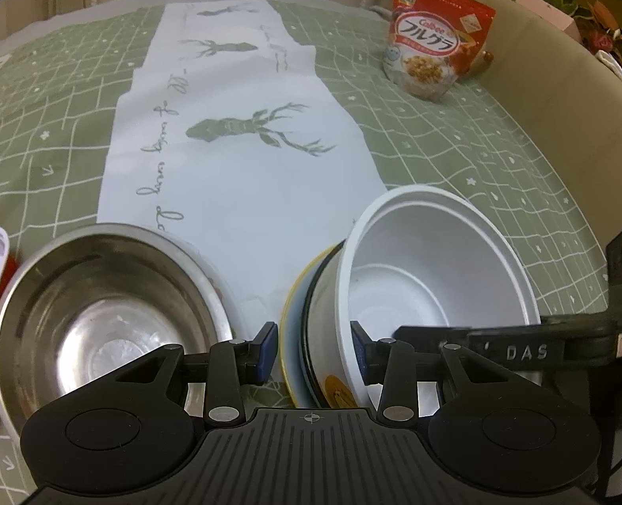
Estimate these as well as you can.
Given the surface at (x=354, y=139) and the surface at (x=408, y=98), the farther one from the lens is the surface at (x=408, y=98).
Measured from the camera, the surface at (x=452, y=211) is 6.2 inches away.
When the surface at (x=310, y=24) and the surface at (x=253, y=295) are compared by camera distance, the farther is the surface at (x=310, y=24).
The distance between the lens and the surface at (x=376, y=44) is 23.8 inches.
From the surface at (x=354, y=139) to the surface at (x=408, y=98) it is 8.8 inches.
The distance separating the surface at (x=163, y=99) and the surface at (x=452, y=211) is roughly 13.2 inches.
